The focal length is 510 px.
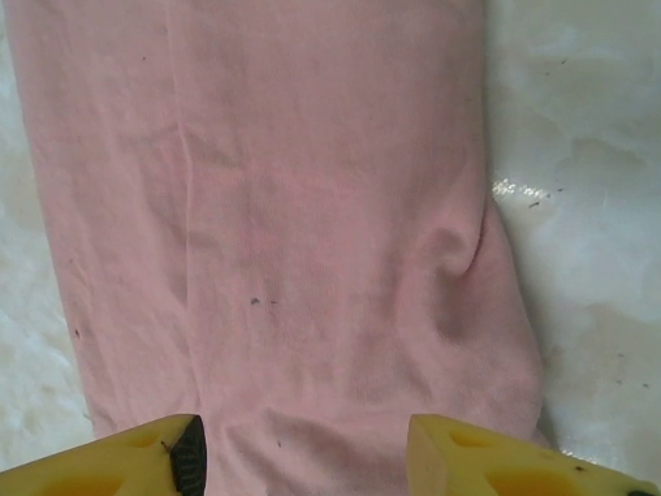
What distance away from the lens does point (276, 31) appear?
0.188 m

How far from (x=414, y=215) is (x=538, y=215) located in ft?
0.126

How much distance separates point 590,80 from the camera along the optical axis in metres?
0.150

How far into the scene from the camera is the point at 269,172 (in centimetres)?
19.7

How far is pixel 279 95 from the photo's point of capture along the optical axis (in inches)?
7.52

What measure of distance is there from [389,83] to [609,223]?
8.1 cm

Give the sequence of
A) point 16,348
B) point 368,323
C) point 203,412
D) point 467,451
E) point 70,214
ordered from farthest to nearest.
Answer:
point 16,348
point 70,214
point 203,412
point 368,323
point 467,451

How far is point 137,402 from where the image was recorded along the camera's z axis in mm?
242

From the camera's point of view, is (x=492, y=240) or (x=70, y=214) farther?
(x=70, y=214)

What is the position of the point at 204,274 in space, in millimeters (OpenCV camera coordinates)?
(-54, 11, 215)

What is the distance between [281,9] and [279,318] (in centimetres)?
11.6

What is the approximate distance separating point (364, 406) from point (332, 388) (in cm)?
1.4

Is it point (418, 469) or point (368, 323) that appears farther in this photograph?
point (368, 323)

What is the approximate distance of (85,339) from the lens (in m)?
0.251

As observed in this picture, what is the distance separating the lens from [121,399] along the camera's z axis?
24.6 cm

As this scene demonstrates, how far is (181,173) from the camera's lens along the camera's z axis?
215 mm

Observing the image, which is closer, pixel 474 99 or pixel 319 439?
pixel 474 99

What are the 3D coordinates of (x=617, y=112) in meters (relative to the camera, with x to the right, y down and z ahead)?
(0.081, -0.038, 0.148)

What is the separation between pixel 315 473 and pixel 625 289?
13.2 centimetres

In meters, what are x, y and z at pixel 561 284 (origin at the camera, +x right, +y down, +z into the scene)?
(0.070, 0.011, 0.160)

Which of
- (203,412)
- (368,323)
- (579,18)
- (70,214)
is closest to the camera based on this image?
(579,18)

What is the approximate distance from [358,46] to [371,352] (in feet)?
0.351

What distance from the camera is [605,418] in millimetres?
159
